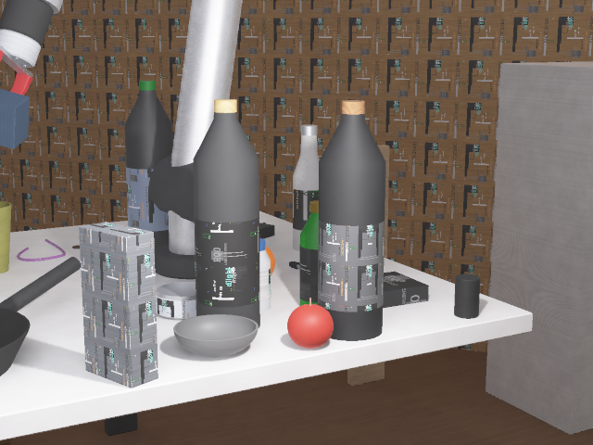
Let me know the depth of the bottle @ (227, 219). Use feet. Format: JSON
Answer:
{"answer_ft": 3.9}
Give me the range from the camera to the point at (455, 266). Use feet. Format: JSON
Answer:
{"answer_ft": 12.2}
Which of the can @ (176, 300) and the point at (155, 189) is at the greater distance from the camera? Format: JSON
Answer:
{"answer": "point at (155, 189)"}
